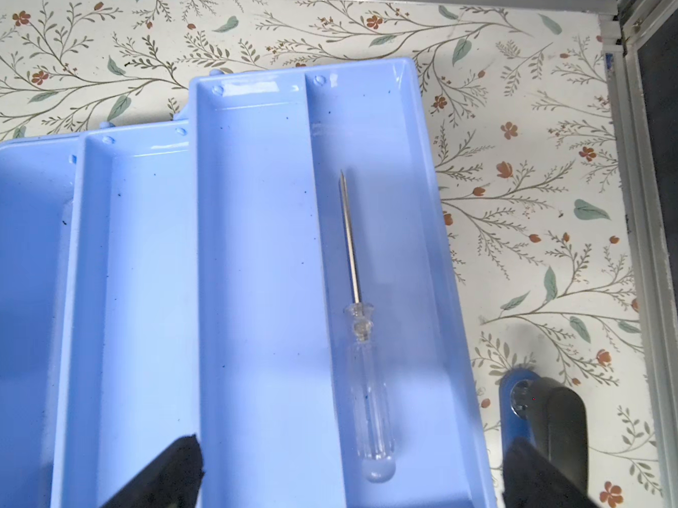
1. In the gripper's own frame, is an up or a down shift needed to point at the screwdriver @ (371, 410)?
down
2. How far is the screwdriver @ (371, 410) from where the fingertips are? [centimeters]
6.3
